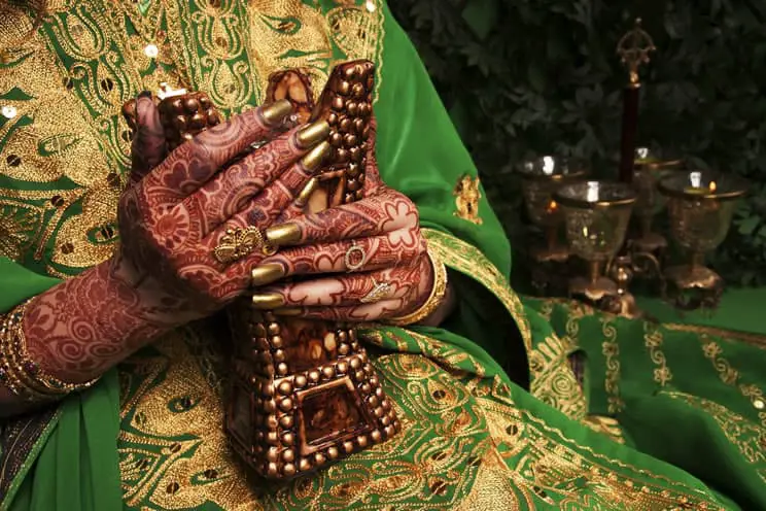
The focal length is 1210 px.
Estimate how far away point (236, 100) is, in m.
0.93
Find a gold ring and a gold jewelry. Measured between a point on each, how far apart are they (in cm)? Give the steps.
Gold ring: pixel (241, 244), depth ≈ 75.8 cm
Gold jewelry: pixel (431, 298), depth ≈ 92.6 cm
Offset in the image plane ≈ 13.2 cm
Depth offset = 92.6 - 75.8 = 16.8 cm
Total distance = √(offset in the image plane² + depth offset²) = √(13.2² + 16.8²) = 21.4 cm
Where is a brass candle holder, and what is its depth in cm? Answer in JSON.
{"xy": [698, 232], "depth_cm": 136.8}
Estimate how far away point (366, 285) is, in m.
0.82
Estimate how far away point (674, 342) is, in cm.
120.0
